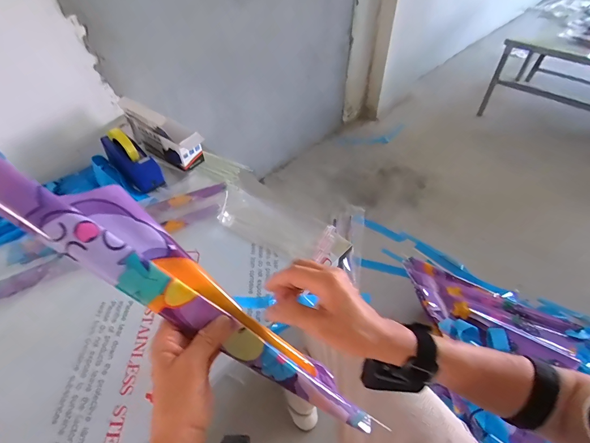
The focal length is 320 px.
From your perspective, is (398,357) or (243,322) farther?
(243,322)

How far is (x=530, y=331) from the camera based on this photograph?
958mm

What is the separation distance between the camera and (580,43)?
60.76 inches

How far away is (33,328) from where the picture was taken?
2.163 feet

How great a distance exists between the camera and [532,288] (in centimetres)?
120.3

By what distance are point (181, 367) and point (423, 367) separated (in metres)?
0.241

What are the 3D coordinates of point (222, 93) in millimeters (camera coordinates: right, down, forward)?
(-326, -576, 1431)

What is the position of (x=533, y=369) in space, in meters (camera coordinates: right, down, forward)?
(0.242, 0.151, 0.323)

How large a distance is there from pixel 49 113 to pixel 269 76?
84.5cm

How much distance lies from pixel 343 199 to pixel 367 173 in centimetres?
24.2

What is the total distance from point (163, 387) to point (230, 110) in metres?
1.377

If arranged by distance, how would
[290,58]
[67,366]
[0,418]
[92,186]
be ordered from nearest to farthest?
[0,418] → [67,366] → [92,186] → [290,58]

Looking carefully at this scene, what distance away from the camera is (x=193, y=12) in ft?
4.007

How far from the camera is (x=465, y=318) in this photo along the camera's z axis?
3.251 ft

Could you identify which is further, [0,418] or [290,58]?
[290,58]

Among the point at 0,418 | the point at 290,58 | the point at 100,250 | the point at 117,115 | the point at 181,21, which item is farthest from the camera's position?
the point at 290,58

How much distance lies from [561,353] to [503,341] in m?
0.151

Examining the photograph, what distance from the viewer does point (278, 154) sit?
164.1 centimetres

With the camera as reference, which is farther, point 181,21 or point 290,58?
point 290,58

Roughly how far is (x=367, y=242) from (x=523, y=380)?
1.022 meters

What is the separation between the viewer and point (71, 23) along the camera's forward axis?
2.595 ft

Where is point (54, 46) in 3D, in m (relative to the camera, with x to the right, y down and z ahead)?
(-0.619, -0.450, 0.815)

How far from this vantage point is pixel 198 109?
57.34 inches
